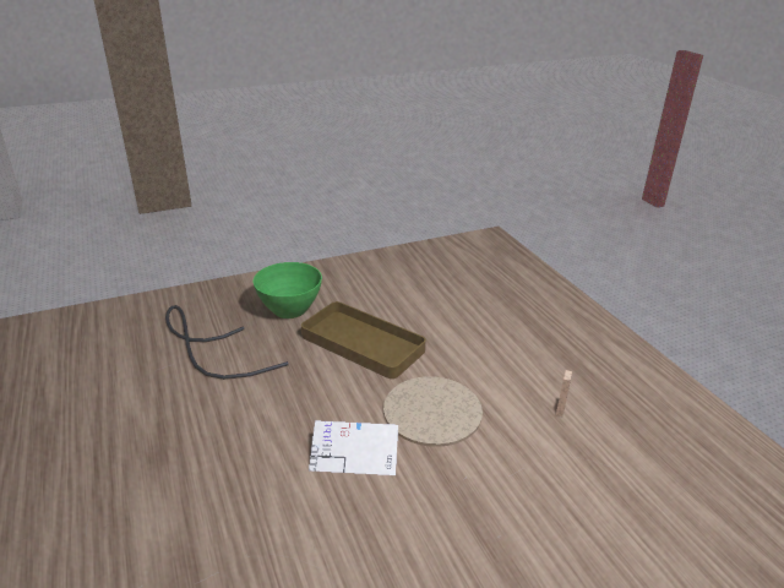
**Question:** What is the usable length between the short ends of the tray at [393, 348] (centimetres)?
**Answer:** ~14 cm

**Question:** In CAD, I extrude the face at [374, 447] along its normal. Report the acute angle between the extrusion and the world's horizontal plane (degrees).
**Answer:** ~66°

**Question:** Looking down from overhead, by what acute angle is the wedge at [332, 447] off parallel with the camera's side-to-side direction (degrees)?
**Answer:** ~3°

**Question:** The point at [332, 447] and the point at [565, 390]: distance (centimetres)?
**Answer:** ~24 cm

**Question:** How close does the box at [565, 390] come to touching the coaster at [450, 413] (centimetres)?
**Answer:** ~8 cm

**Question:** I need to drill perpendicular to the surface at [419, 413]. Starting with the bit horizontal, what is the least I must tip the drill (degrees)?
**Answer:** ~90°

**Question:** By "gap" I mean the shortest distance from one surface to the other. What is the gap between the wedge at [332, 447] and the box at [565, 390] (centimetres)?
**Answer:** ~17 cm

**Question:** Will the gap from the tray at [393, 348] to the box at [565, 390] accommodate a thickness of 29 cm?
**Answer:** no

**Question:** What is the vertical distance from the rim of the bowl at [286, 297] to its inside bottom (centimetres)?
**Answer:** ~4 cm

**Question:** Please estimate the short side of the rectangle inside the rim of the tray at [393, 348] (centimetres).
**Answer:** ~7 cm

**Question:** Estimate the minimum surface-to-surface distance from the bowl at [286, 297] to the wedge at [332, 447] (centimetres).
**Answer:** ~20 cm

